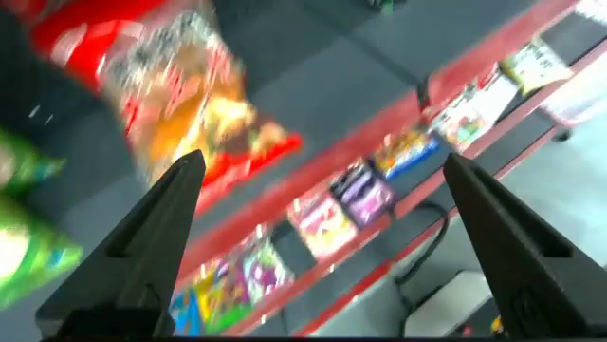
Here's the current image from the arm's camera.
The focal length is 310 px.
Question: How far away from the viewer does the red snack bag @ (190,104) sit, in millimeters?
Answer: Estimated at 333 millimeters.

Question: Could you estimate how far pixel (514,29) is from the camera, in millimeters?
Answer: Depth: 410 millimeters.

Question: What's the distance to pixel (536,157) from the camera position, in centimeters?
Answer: That's 124.5 centimeters.

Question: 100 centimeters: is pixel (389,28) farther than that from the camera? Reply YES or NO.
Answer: NO

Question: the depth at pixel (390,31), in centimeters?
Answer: It's 44.3 centimeters away.

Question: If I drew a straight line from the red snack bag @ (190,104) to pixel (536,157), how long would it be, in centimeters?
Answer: That's roughly 138.8 centimeters.

